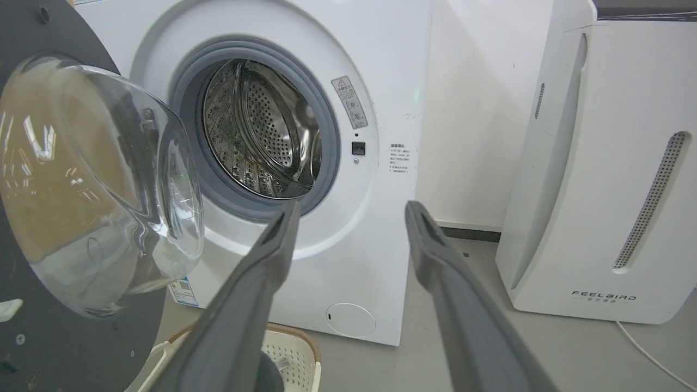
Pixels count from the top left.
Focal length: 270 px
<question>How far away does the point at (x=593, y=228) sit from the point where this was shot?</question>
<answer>~54.3 cm.</answer>
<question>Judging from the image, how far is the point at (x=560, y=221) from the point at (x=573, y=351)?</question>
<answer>~32.2 cm.</answer>
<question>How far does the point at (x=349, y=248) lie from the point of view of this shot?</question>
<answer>~50.8 cm.</answer>
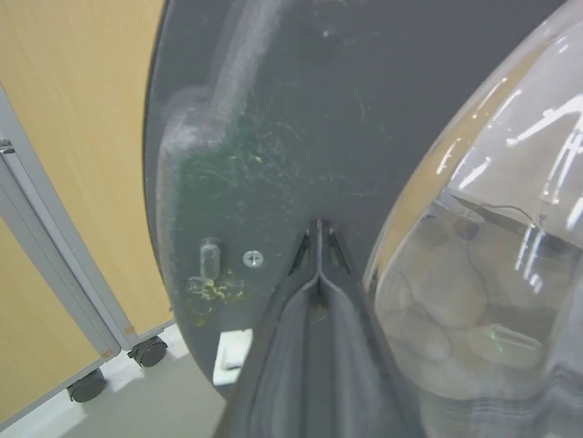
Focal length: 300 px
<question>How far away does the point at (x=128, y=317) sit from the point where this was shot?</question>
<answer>~60.2 cm.</answer>
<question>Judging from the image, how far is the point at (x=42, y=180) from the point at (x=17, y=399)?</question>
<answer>~45.7 cm.</answer>
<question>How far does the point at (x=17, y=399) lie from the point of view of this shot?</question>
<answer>~59.2 cm.</answer>
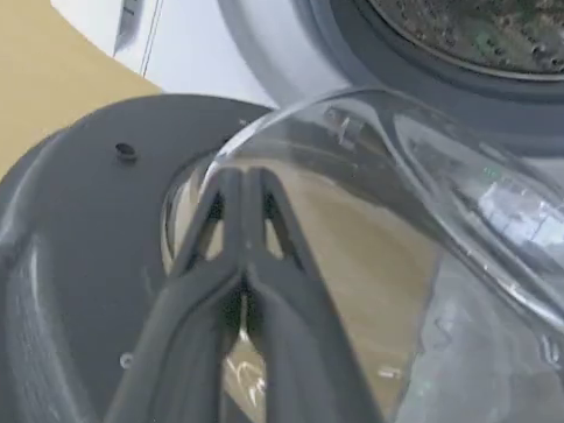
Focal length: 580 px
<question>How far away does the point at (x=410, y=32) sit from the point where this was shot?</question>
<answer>~53.3 cm.</answer>
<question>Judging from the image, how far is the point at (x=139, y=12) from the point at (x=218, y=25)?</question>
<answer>~9.4 cm.</answer>
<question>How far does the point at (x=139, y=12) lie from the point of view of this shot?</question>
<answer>~53.4 cm.</answer>
